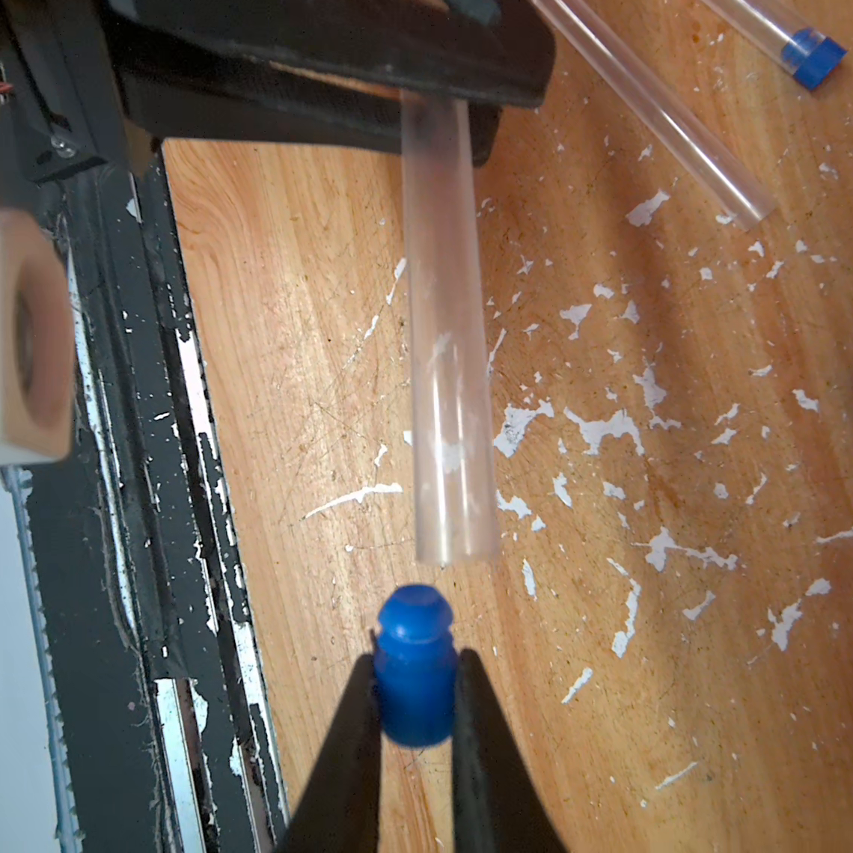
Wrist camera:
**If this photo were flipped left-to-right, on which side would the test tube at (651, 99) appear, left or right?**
left

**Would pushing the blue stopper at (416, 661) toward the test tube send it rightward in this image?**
yes

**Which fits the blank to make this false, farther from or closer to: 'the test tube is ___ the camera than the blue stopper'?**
closer to

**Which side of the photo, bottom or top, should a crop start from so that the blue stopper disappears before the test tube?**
bottom

